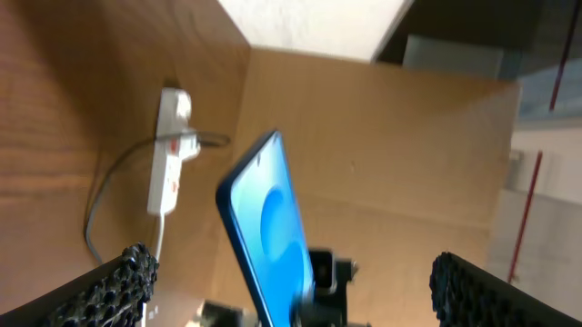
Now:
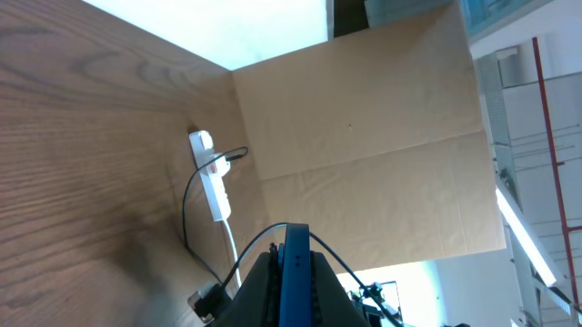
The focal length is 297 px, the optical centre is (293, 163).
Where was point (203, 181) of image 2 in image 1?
[155, 155]
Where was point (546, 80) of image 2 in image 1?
[534, 195]
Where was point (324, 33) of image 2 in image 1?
[370, 51]
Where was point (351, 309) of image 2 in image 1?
on the gripper
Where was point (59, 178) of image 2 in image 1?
out of view
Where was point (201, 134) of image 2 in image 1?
[179, 96]
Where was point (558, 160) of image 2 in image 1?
[515, 271]
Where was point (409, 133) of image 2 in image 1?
[412, 199]
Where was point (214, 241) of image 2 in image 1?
[134, 237]
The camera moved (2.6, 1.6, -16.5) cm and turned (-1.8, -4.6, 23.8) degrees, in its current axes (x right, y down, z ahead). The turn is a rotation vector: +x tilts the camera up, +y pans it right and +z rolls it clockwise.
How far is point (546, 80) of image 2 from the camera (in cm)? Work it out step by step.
Match in image 1: (534, 195)
Lens distortion: small
With the camera's turn undone = (534, 195) rotated by (1.8, 4.6, -23.8) degrees = (566, 75)
Parallax in x = 566 - 546 = 20 px
Pixels from centre = 566 - 293 = 273 px
Depth = (focal length · move right - pixels from centre · move ahead) / parallax = (297 · 2.6 - 273 · (-16.5)) / 20 = (772.2 - (-4504.5)) / 20 = 5276.7 / 20 = 263.8 cm
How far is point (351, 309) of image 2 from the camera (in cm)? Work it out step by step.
Match in image 1: it moves with the camera, so can't triangulate
Depth by eye ≈ 6.2 cm
